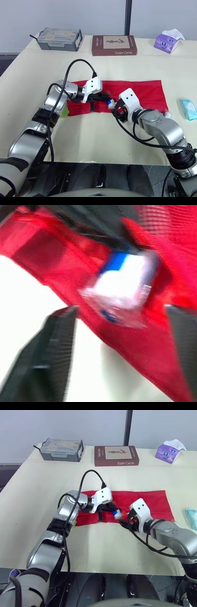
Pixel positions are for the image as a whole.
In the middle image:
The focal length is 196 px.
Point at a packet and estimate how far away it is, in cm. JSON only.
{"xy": [122, 284], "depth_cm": 11.4}
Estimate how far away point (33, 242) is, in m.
0.179
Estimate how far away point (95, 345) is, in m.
0.132
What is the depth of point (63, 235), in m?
0.174
